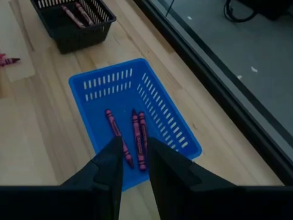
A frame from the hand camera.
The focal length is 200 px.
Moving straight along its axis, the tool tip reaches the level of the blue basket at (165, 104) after 15 centimetres.
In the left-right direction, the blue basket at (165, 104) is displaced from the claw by 5 centimetres to the right.
